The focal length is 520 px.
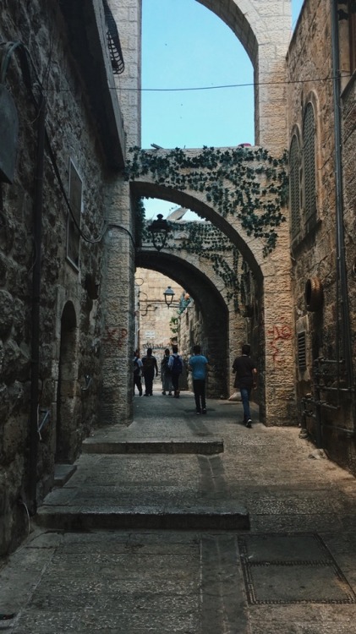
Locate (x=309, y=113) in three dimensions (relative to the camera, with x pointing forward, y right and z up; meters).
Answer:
(6.63, 1.67, 2.59)

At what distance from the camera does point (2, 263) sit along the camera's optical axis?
2941 mm

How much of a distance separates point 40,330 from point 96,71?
10.4 feet

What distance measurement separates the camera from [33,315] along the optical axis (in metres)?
3.54

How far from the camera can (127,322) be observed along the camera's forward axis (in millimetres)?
7621

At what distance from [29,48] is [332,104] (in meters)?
3.30

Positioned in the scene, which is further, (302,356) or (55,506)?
(302,356)

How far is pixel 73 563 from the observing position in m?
2.99

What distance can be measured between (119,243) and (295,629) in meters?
6.17

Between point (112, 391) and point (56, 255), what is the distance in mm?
3450

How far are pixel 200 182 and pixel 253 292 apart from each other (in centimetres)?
369

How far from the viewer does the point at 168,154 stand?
8055mm

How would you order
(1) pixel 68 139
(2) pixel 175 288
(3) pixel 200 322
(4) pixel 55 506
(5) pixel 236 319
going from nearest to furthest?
(4) pixel 55 506
(1) pixel 68 139
(5) pixel 236 319
(3) pixel 200 322
(2) pixel 175 288

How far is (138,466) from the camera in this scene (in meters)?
5.28

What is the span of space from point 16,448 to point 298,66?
6456 mm

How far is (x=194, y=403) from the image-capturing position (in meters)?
11.6

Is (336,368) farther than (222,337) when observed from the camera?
No

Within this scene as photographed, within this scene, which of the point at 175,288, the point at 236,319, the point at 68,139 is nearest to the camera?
the point at 68,139

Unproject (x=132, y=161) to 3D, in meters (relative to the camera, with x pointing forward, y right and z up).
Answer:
(8.00, -0.70, 2.38)

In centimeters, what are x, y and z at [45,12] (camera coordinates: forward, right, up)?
(405, -103, 237)

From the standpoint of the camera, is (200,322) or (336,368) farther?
(200,322)

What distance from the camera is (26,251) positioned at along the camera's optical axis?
3426 mm

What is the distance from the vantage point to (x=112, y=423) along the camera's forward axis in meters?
7.32
